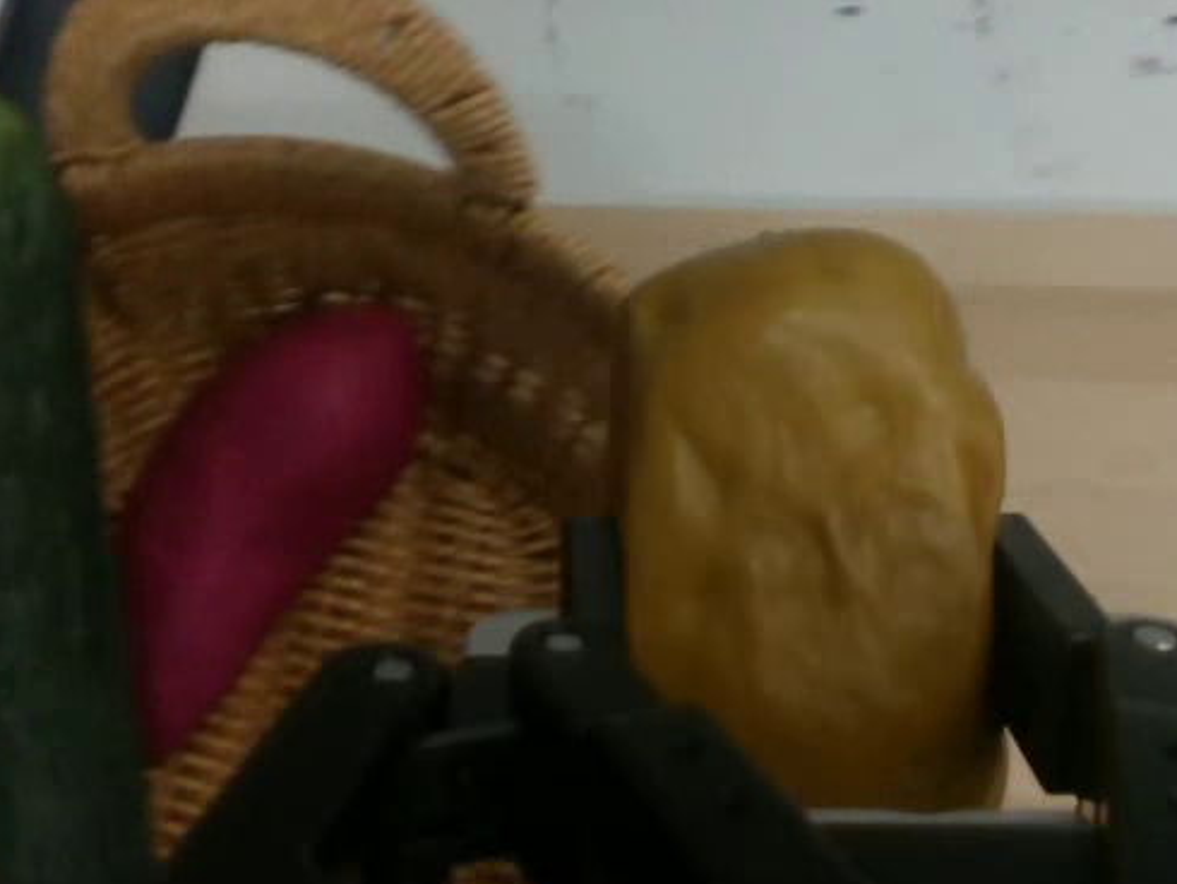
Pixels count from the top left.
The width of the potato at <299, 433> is 1.8 inches.
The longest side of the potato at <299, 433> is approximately 3.5 inches.
